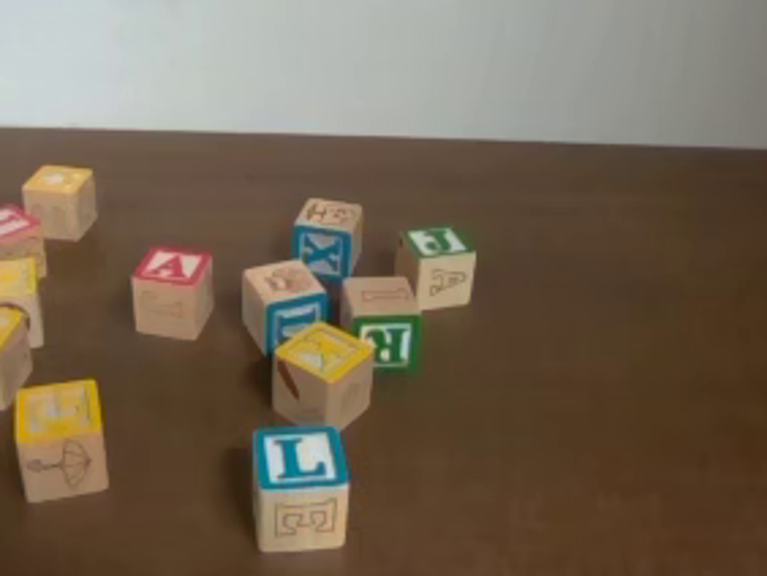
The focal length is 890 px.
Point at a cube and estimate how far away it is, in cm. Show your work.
Location: (175, 273)
Endpoints: (172, 248), (172, 335)
Apparent span = 335 - 248 = 87 px
Physical span: about 4.2 cm
Distance from the camera = focal length * physical span / apparent span = 890 * 4.2 / 87 = 43.0 cm
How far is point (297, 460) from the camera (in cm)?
30.4
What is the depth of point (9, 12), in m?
0.610
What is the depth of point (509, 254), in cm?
49.9
